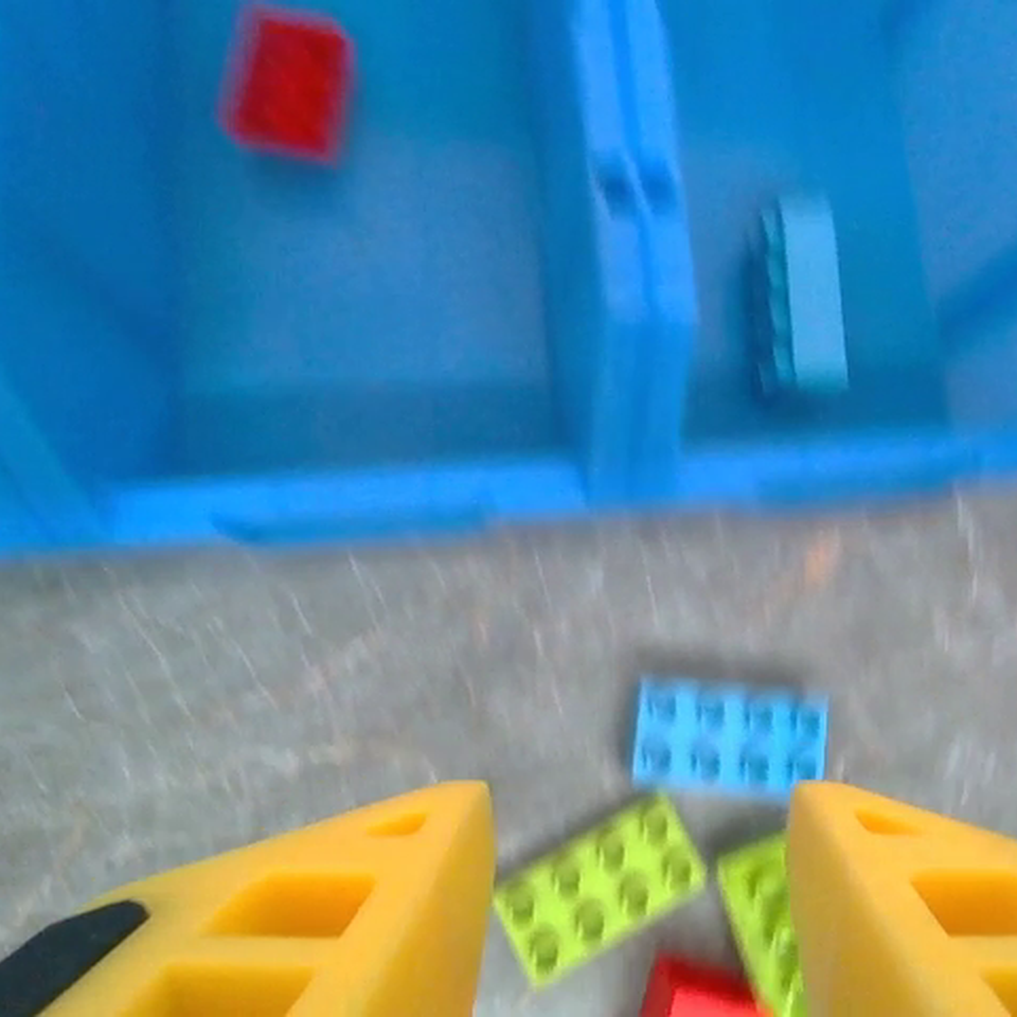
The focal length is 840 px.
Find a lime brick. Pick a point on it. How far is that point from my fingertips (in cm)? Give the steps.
Where the fingertips would meet: pixel (637, 819), depth ≈ 9.4 cm
Lime brick: pixel (598, 878), depth ≈ 26.5 cm
Forward = object depth - fingertip depth = 26.5 - 9.4 = 17.1 cm
Right of the fingertips ≈ -1.0 cm
Down from the fingertips ≈ 8.3 cm
Total distance = √(forward² + right² + down²) = √(17.1² + (-1.0)² + 8.3²) = 19.0 cm
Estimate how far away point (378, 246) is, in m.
0.297
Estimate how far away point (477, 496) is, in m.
0.234
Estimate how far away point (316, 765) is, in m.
0.267
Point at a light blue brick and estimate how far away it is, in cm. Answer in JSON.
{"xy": [801, 297], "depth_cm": 28.4}
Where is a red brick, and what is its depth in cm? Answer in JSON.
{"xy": [284, 81], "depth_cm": 27.9}
